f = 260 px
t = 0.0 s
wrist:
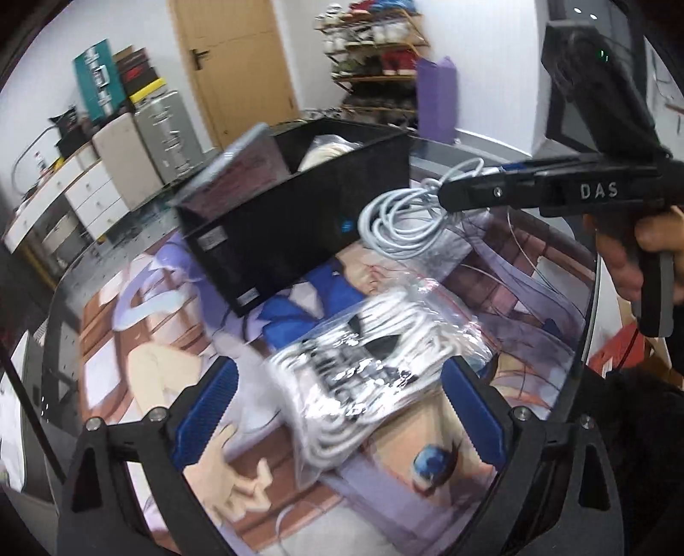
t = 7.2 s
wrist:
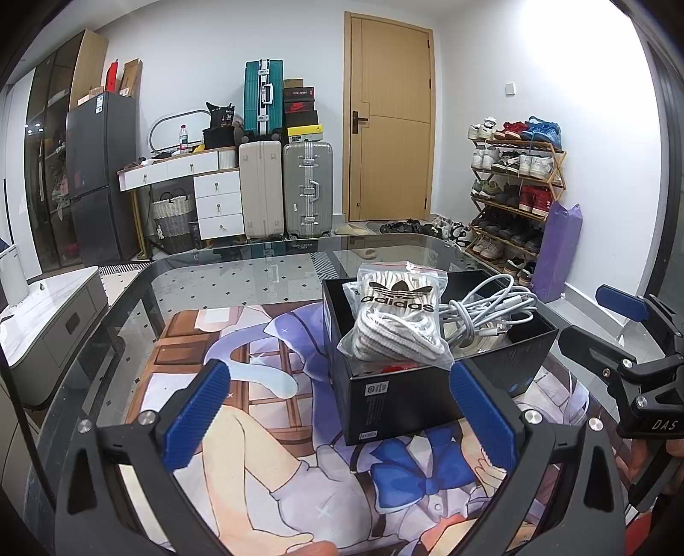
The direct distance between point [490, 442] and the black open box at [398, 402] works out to 83 millimeters.
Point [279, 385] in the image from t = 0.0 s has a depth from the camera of 110 millimeters.
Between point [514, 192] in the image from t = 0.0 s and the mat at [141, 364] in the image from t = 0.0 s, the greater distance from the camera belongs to the mat at [141, 364] in the image from t = 0.0 s.
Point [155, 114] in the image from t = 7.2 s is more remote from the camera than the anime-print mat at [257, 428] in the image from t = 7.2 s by 1294 millimeters.
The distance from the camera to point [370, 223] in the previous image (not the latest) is 158 millimeters.
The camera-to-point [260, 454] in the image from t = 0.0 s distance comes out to 113 millimeters.
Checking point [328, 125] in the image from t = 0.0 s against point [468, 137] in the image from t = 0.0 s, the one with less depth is point [328, 125] in the image from t = 0.0 s.
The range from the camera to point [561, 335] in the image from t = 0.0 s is 124 millimeters.
